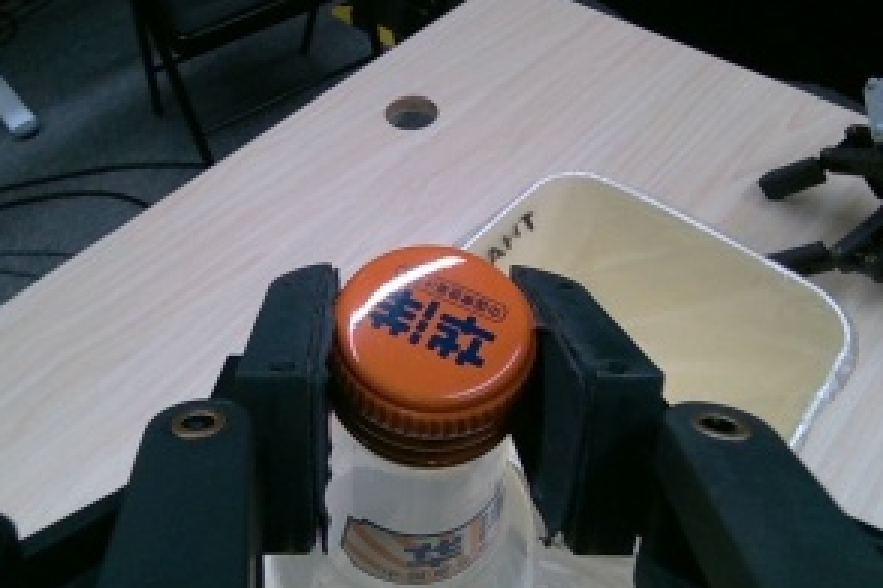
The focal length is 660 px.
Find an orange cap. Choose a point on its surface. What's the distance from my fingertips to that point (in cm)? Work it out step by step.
Where the fingertips would meet: pixel (423, 333), depth ≈ 11.4 cm
Orange cap: pixel (435, 324), depth ≈ 9.1 cm
Forward = object depth - fingertip depth = 9.1 - 11.4 = -2.3 cm
Right of the fingertips ≈ 0.0 cm
Down from the fingertips ≈ -0.3 cm
Distance = sqrt(forward^2 + right^2 + down^2) = sqrt((-2.3)^2 + 0.0^2 + (-0.3)^2) = 2.3 cm
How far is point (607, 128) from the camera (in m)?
0.577
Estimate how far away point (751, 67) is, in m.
1.385
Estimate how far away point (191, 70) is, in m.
1.741
